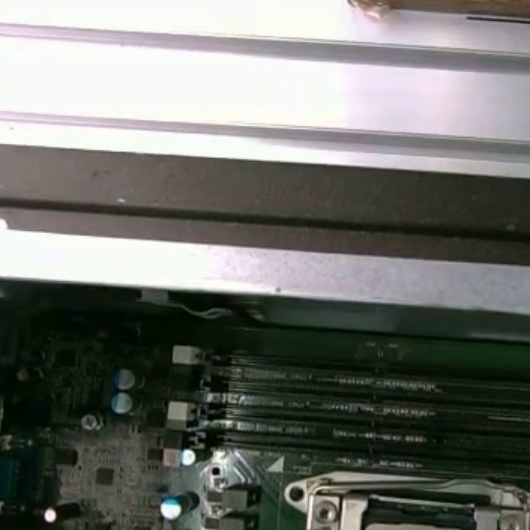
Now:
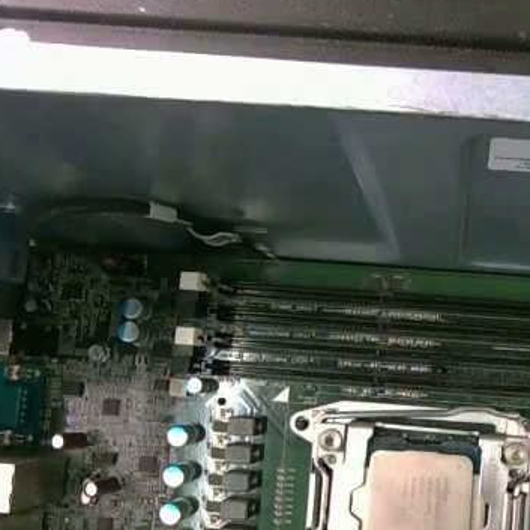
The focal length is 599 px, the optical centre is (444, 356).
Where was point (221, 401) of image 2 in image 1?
[215, 471]
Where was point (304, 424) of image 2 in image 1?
[298, 494]
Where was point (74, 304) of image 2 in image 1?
[66, 371]
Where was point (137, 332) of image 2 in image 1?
[130, 403]
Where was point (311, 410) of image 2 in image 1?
[306, 481]
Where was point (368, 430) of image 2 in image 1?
[363, 502]
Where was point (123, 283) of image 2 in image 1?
[116, 350]
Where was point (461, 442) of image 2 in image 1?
[457, 514]
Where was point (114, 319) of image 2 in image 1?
[107, 388]
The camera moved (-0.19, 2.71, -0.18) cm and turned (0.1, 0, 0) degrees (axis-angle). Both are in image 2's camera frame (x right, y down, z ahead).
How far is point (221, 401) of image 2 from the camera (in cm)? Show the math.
Match in image 1: (215, 471)
Lens distortion: small
Corrected for the turn = (215, 471) rotated by (-0.1, 0, 0) degrees = (215, 472)
Parallax in y = 472 - 401 = 71 px
Pixels from centre = 472 - 356 = 116 px
Depth = (focal length * move down - pixels from centre * move ahead) / parallax = (599 * 2.71 - 116 * (-0.18)) / 71 = (1623.29 - (-20.88)) / 71 = 1644.17 / 71 = 23.2 cm
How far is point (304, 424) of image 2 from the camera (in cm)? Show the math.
Match in image 1: (298, 494)
Lens distortion: small
Corrected for the turn = (298, 494) rotated by (-0.1, 0, 0) degrees = (298, 495)
Parallax in y = 495 - 424 = 71 px
Pixels from centre = 495 - 356 = 139 px
Depth = (focal length * move down - pixels from centre * move ahead) / parallax = (599 * 2.71 - 139 * (-0.18)) / 71 = (1623.29 - (-25.02)) / 71 = 1648.31 / 71 = 23.2 cm
